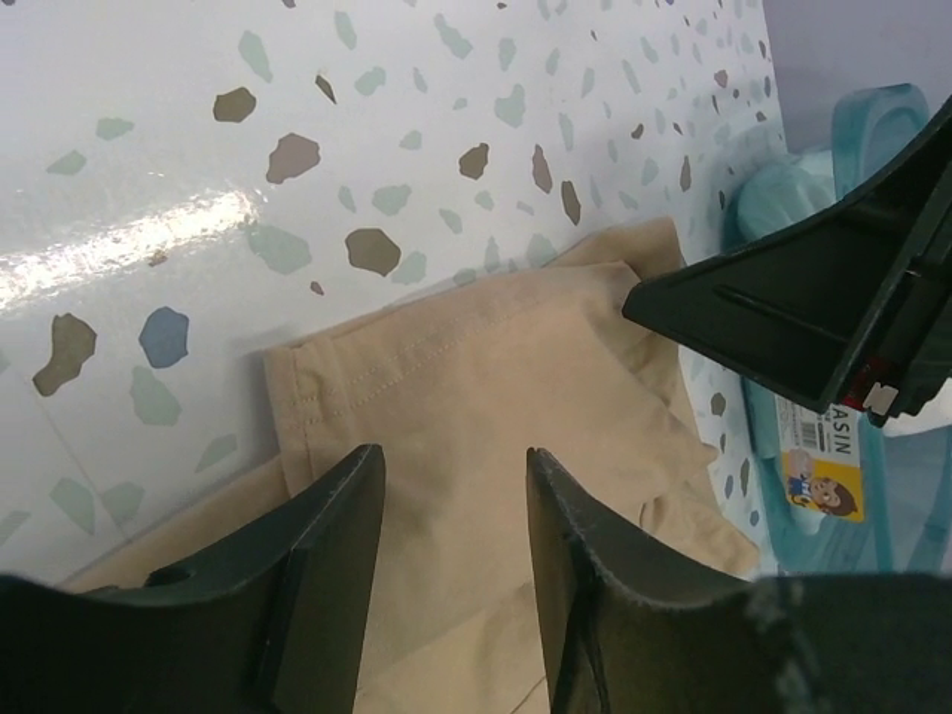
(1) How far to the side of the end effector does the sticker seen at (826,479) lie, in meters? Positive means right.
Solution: +0.225
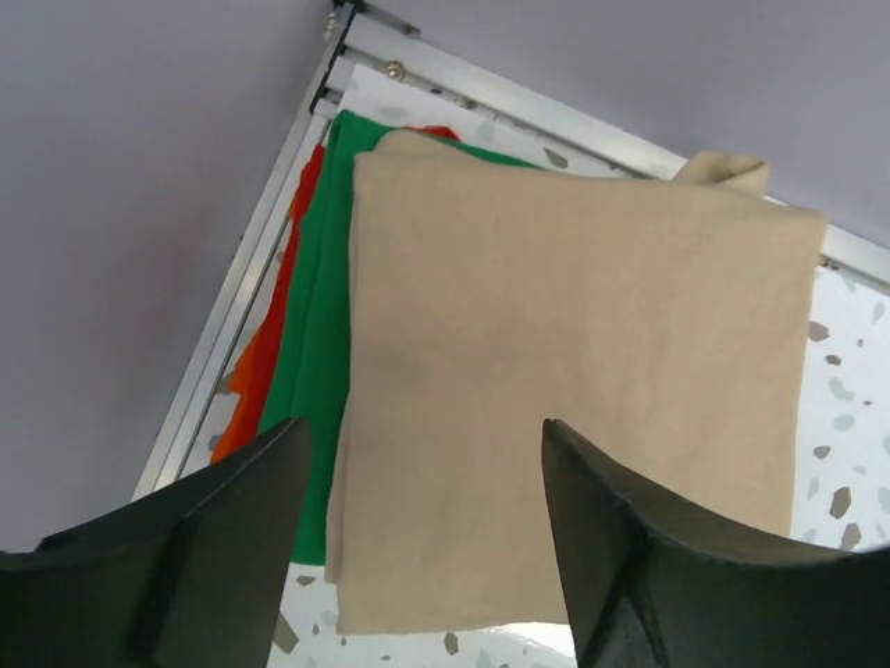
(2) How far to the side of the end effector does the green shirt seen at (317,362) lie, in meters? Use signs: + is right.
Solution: -0.052
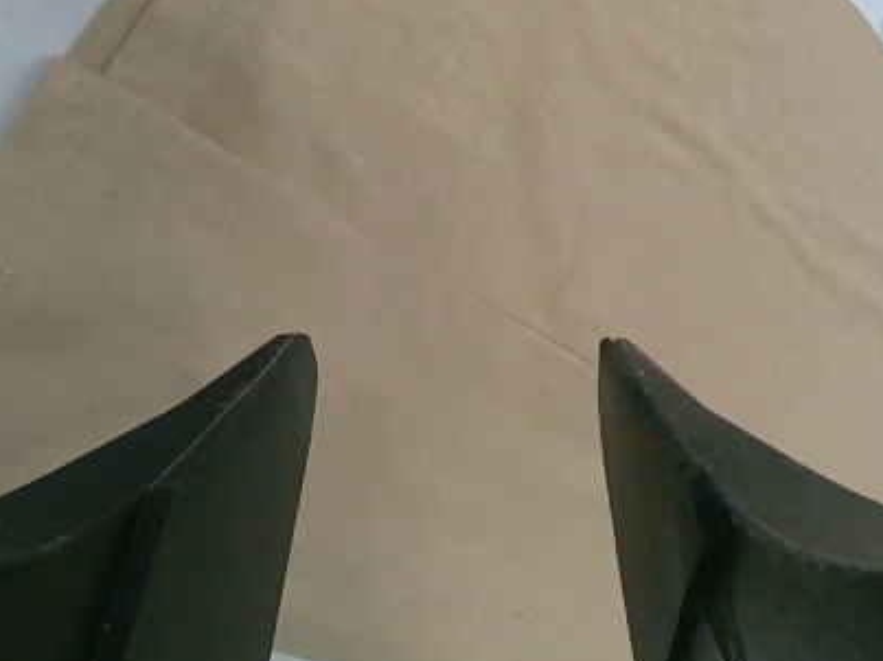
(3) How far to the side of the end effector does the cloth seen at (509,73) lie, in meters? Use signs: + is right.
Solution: +0.012
